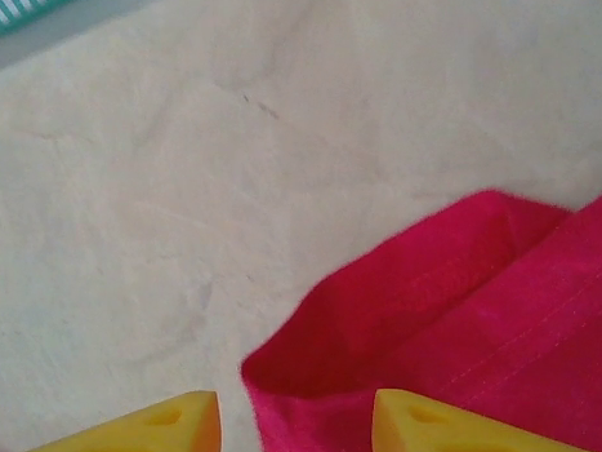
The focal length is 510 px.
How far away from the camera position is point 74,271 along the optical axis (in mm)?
233

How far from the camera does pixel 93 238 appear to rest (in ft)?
0.737

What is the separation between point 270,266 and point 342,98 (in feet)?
0.196

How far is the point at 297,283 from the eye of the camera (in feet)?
0.546

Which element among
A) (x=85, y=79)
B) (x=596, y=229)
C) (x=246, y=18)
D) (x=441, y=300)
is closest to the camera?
(x=596, y=229)

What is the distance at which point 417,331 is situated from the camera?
14.0 centimetres

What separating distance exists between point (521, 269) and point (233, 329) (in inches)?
3.89

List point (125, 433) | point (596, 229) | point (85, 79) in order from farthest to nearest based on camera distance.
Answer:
point (85, 79), point (596, 229), point (125, 433)

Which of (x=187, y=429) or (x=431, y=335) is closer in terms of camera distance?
(x=187, y=429)

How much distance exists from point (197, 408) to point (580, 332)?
90 mm

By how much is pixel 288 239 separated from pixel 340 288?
0.091ft

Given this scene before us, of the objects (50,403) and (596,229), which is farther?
(50,403)

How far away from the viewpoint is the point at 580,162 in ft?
0.403

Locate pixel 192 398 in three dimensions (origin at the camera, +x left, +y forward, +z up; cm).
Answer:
(1.8, 8.5, -2.9)

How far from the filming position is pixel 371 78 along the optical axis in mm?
152

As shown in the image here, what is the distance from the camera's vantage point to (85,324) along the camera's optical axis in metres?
0.228

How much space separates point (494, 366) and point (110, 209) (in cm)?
16.5

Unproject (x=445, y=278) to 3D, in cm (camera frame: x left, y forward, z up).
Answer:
(-3.9, 13.9, -1.4)

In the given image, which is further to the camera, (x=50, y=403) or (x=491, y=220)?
(x=50, y=403)

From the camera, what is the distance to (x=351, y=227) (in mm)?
156

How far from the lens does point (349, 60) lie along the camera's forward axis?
155 mm

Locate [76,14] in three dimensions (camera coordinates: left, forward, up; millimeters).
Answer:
(112, 247, 105)

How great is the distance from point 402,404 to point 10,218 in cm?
25.1
